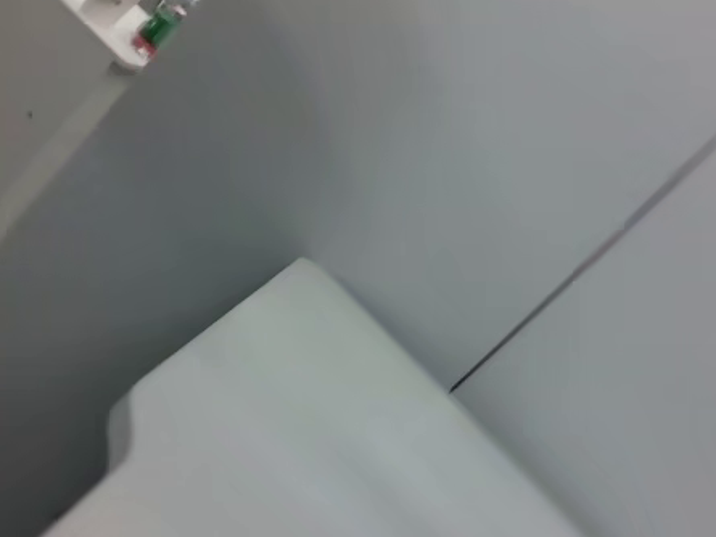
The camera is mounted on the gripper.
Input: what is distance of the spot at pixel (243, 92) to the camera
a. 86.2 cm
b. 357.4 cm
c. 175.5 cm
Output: a. 86.2 cm
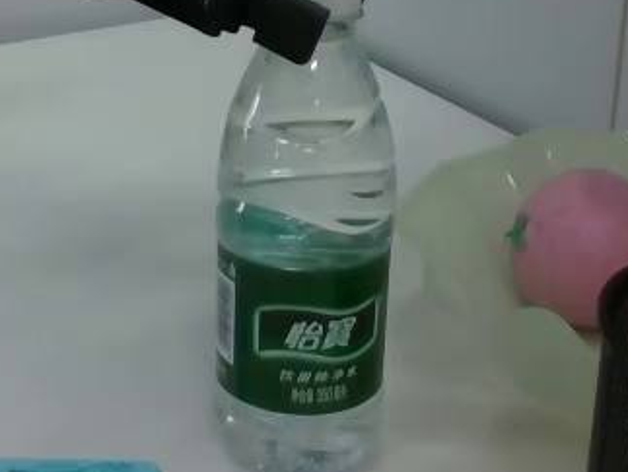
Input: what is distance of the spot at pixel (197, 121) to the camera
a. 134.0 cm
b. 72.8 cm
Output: b. 72.8 cm
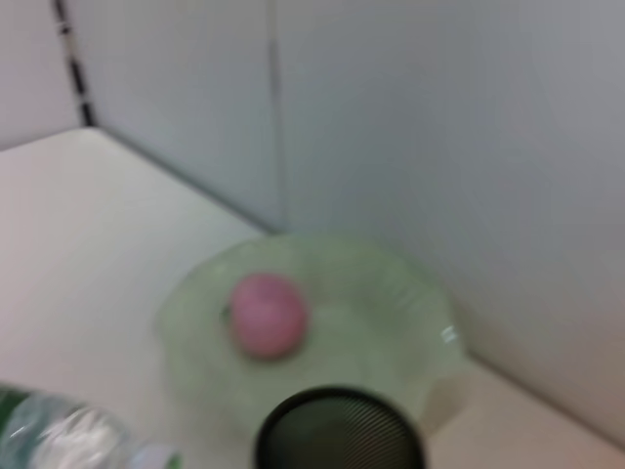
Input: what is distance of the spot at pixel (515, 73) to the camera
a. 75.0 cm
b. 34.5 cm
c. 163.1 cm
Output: b. 34.5 cm
